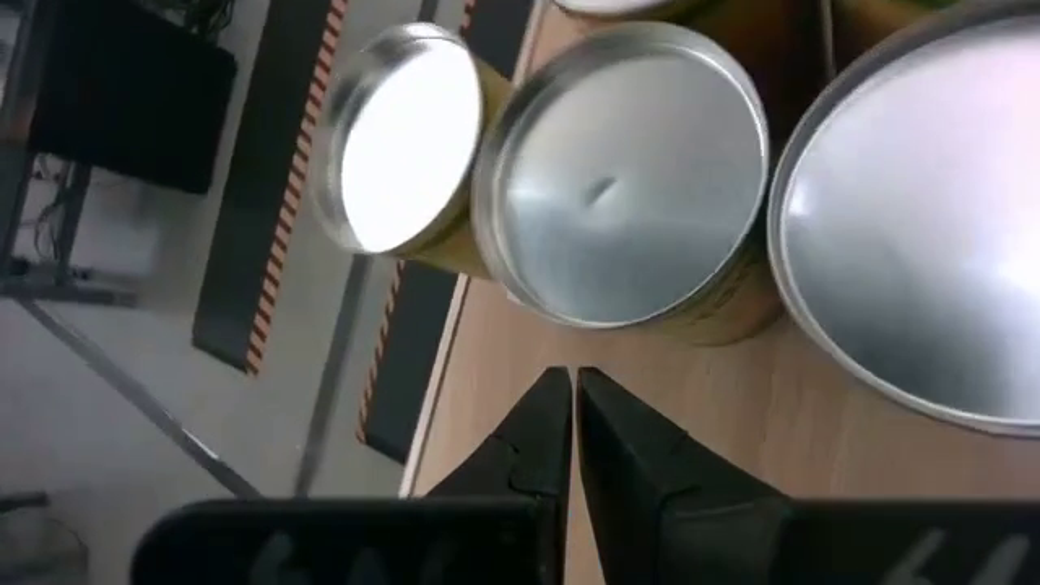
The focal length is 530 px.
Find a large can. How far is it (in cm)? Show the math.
Position in the image: (623, 171)
Edges: (475, 197), (765, 177)
Size in the image = sqrt((765 - 475)^2 + (197 - 177)^2) = 291 px
True size: about 6.3 cm
Distance = focal length * true size / size in the image = 530 * 6.3 / 291 = 11.5 cm
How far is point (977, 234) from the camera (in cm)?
7.9
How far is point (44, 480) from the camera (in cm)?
252.2
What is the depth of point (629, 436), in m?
0.073
